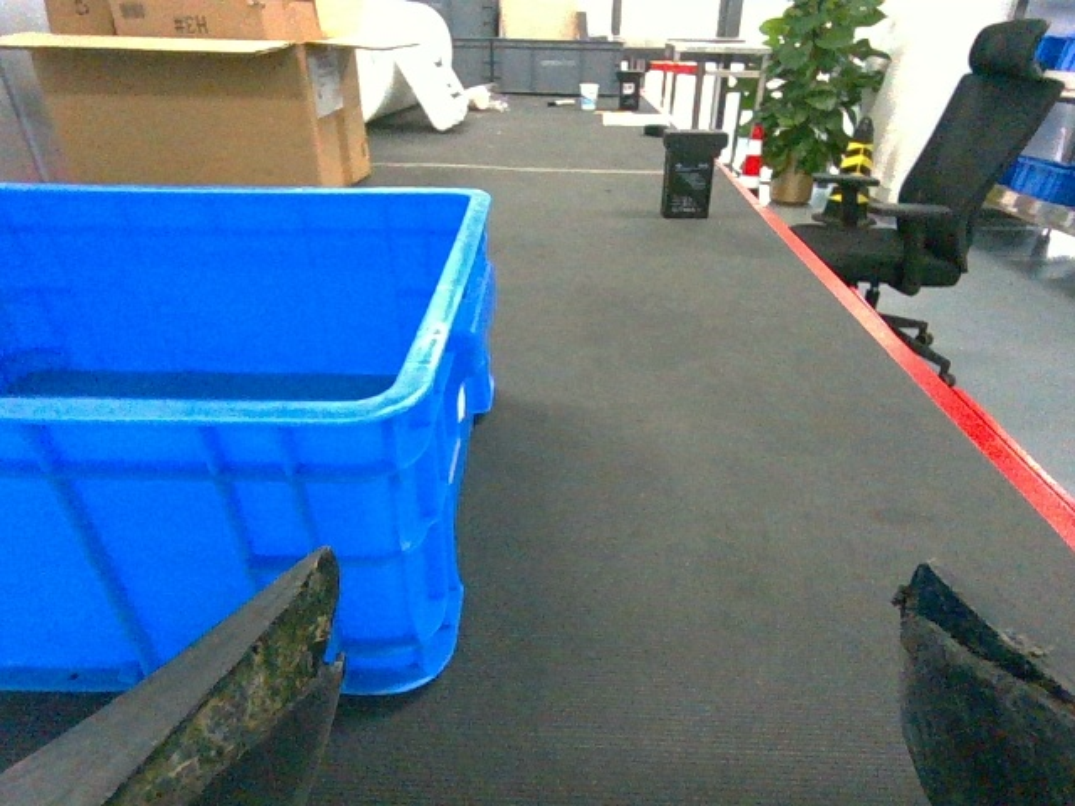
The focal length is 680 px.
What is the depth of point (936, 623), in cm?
8.8
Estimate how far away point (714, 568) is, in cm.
40.7
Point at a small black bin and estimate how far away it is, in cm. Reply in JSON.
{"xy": [691, 173], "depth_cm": 110.2}
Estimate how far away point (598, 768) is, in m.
0.303
